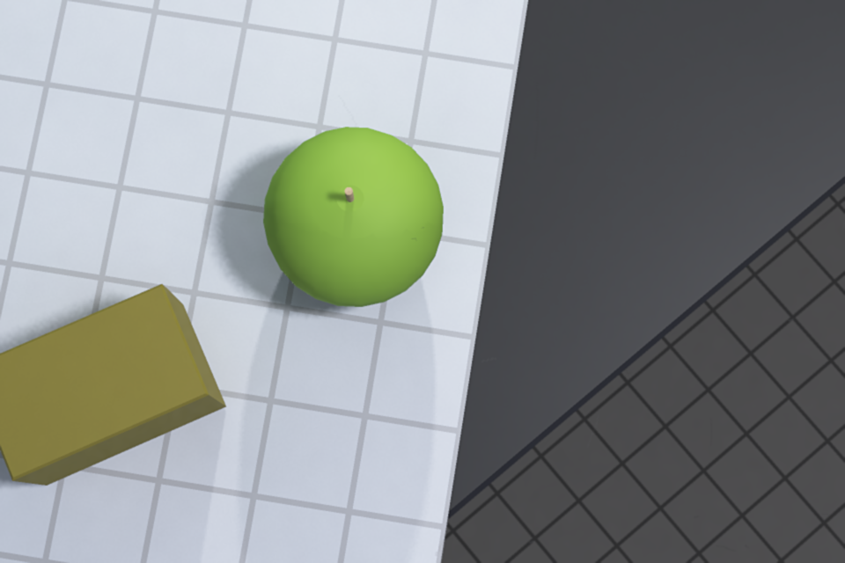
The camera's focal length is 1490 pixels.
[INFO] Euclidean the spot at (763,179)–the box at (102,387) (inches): 9.5
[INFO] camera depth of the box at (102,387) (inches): 18.5
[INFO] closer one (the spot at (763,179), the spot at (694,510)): spot at (763,179)
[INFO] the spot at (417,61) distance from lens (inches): 21.1
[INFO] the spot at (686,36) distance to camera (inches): 21.2
